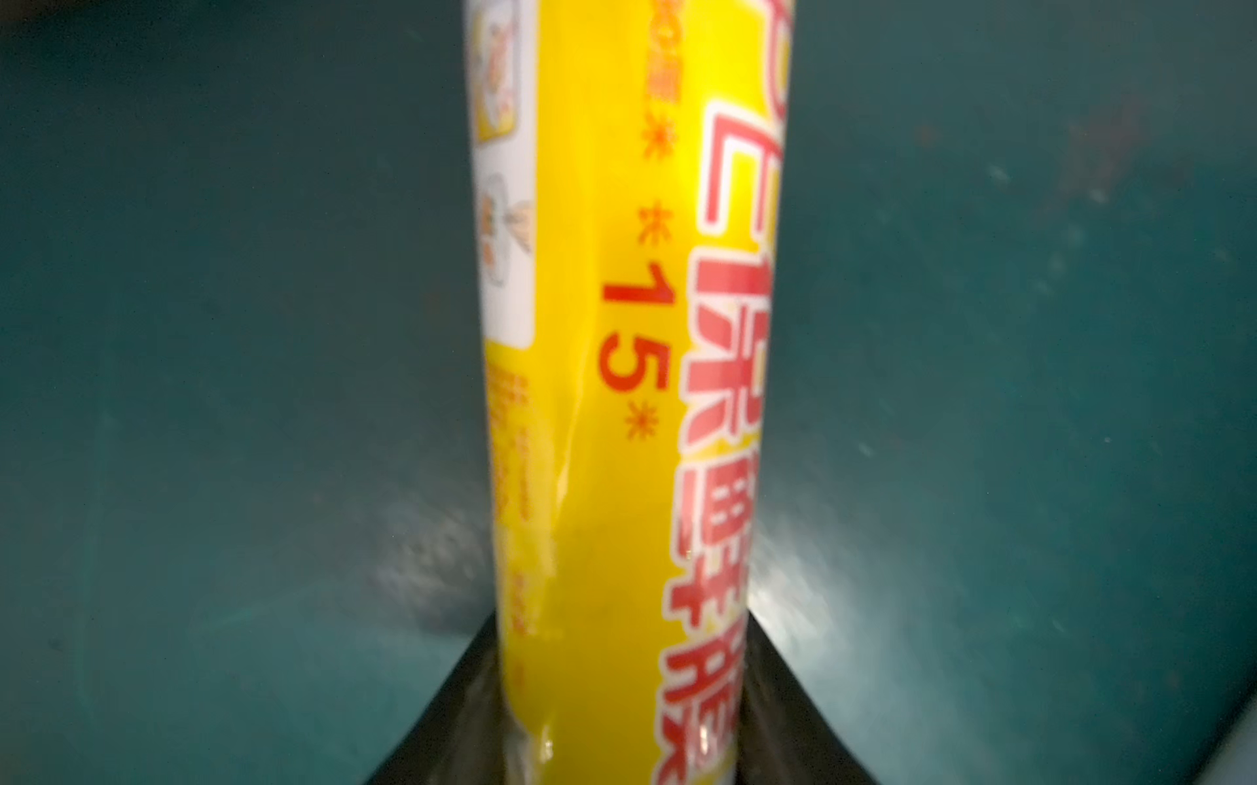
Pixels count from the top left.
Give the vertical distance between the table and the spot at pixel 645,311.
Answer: Its height is 3.6 centimetres.
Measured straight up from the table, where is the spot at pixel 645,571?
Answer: It's 3.8 centimetres up.
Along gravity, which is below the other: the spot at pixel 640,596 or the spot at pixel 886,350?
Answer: The spot at pixel 886,350 is lower.
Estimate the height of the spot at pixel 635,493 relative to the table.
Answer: It's 3.8 centimetres up.
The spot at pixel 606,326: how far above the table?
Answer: Its height is 3.6 centimetres.
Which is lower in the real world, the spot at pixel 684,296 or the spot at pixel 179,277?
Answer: It's the spot at pixel 179,277.
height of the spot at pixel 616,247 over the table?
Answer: It's 3.5 centimetres up.
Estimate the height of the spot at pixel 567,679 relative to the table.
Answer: Its height is 3.8 centimetres.
